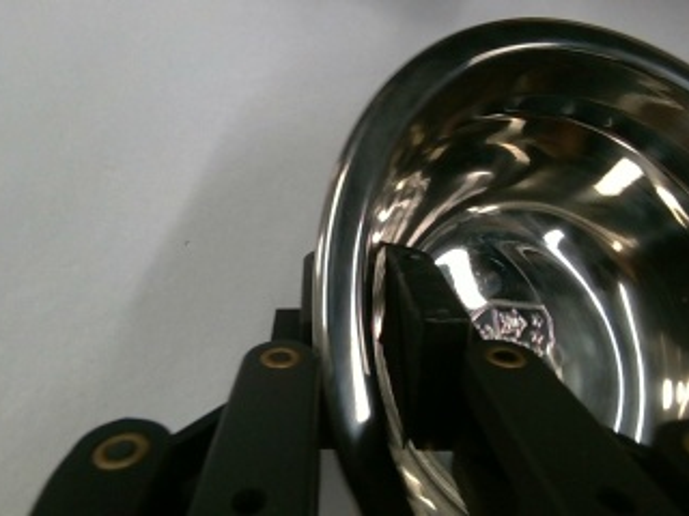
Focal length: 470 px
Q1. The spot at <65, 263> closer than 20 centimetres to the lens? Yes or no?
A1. Yes.

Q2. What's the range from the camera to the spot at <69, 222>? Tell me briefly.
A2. Depth: 11 centimetres.

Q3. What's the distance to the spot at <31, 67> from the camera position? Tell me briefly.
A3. The spot at <31, 67> sits about 12 centimetres away.

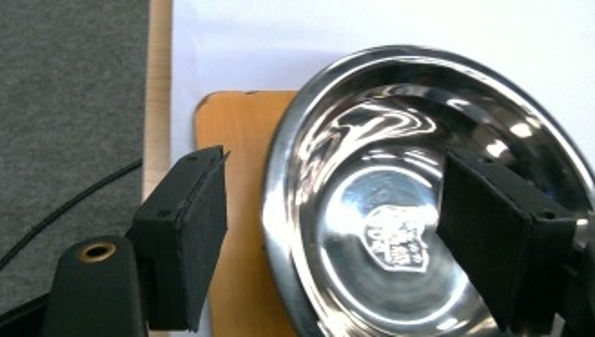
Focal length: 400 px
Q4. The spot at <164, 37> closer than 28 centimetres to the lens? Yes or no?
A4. Yes.

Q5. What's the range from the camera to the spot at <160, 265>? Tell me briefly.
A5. Depth: 7 centimetres.

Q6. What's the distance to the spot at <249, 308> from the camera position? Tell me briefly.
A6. The spot at <249, 308> sits about 15 centimetres away.

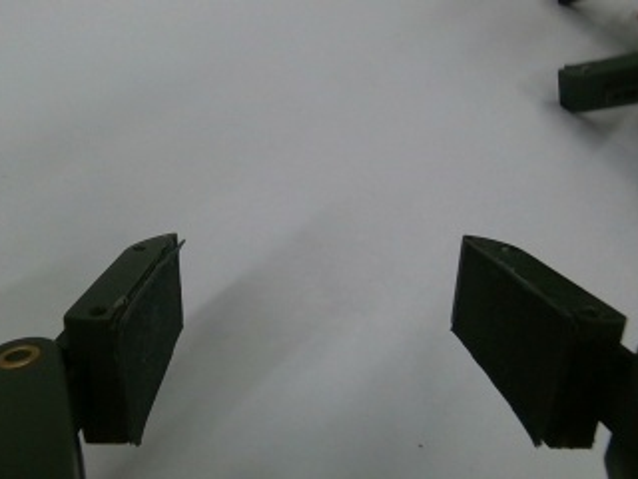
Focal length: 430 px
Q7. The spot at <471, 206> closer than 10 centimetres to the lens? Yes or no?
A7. No.

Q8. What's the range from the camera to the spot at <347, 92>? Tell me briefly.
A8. Depth: 19 centimetres.

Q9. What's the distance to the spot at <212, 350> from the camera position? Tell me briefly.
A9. The spot at <212, 350> sits about 13 centimetres away.

